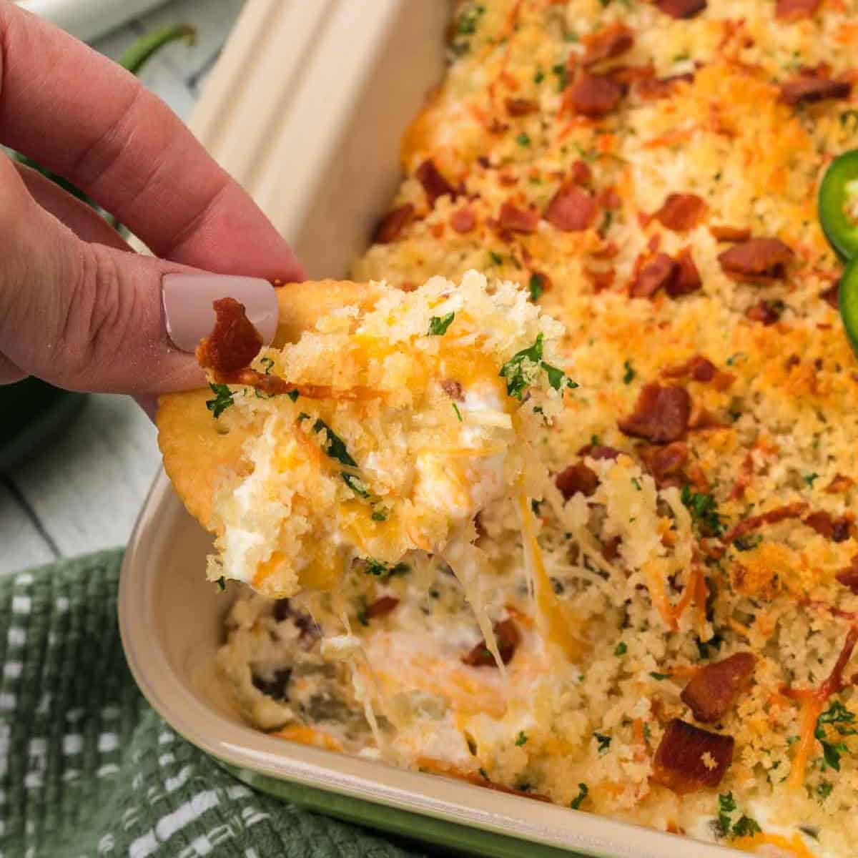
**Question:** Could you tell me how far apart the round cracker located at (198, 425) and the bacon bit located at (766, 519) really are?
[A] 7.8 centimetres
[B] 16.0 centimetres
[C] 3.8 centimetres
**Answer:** A

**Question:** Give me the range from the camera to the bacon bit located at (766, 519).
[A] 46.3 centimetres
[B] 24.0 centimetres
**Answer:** B

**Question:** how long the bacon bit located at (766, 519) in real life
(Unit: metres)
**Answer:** 0.012 metres

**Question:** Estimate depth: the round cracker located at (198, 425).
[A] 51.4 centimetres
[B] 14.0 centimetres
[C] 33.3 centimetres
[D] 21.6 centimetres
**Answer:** D

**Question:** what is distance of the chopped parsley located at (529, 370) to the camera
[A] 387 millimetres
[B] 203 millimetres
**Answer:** B

